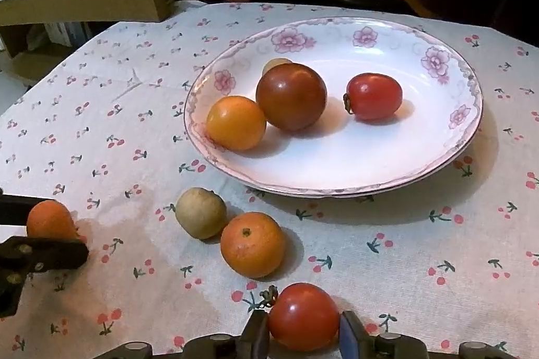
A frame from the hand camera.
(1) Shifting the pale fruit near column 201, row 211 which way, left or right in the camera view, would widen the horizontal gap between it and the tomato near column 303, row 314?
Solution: left
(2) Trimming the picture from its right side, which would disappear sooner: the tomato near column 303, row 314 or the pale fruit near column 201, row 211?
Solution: the tomato
